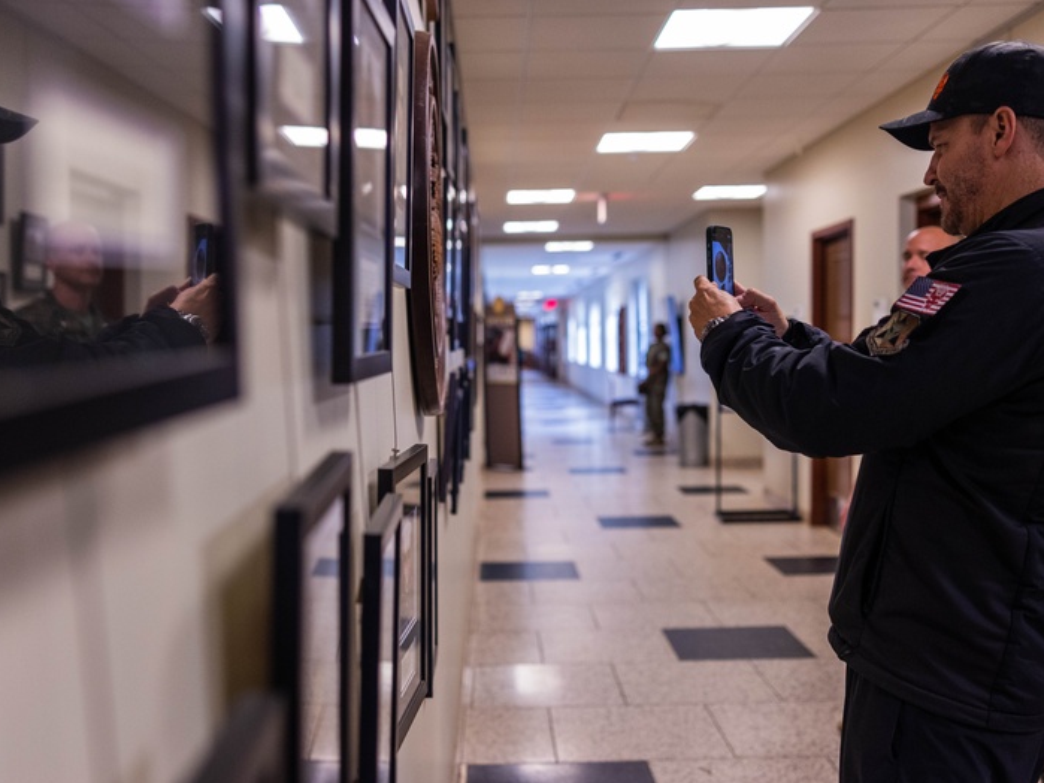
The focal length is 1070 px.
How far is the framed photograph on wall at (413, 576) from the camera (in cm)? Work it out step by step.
Opposite edges: (395, 453), (415, 717)
Real span ~ 33.0 cm
Span in the image = sqrt((415 - 395)**2 + (717 - 453)**2) = 265 px
Depth = focal length * real span / span in the image = 1070 * 33.0 / 265 = 133.2 cm
